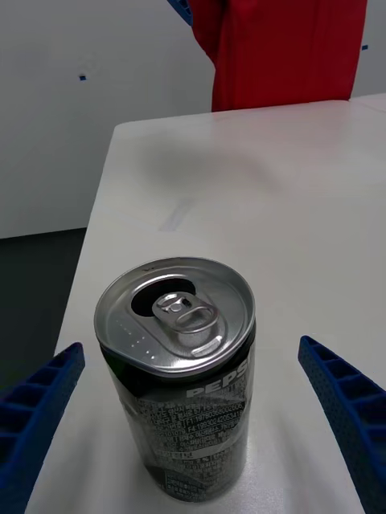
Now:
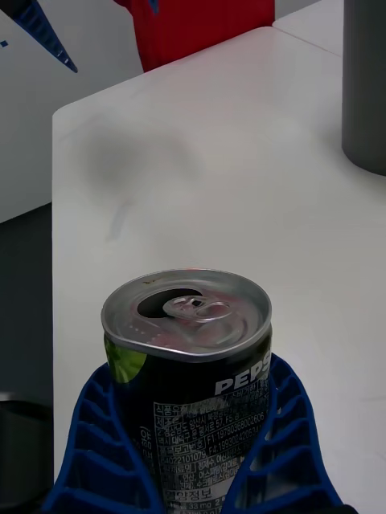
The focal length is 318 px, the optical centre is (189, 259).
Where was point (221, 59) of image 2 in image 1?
[297, 113]
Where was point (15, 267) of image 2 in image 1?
[15, 285]
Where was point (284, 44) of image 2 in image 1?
[365, 112]
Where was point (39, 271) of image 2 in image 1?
[38, 295]
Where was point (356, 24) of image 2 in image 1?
out of view
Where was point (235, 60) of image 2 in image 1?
[312, 116]
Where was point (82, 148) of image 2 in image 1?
[142, 151]
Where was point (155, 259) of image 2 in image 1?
[224, 260]
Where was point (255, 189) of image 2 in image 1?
[354, 214]
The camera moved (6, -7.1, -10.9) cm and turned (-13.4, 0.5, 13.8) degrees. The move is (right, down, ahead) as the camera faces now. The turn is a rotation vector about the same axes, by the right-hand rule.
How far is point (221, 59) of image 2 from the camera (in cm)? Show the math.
Match in image 1: (297, 113)
Lens distortion: too large to triangulate
Depth ≈ 71.5 cm
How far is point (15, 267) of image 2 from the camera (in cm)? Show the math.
Match in image 1: (15, 285)
Lens distortion: small
Corrected for the turn = (15, 285) rotated by (13.4, -0.5, -13.8) degrees = (15, 252)
Shift in y = 252 - 267 = -15 px
Pixels from centre = 252 - 259 = -7 px
Depth = (focal length × move down - pixels from centre × move ahead) / shift = (318 × (-7.1) - (-7) × (-10.9)) / (-15) = (-2257.8 - 76.3) / (-15) = -2334.1 / (-15) = 155.6 cm
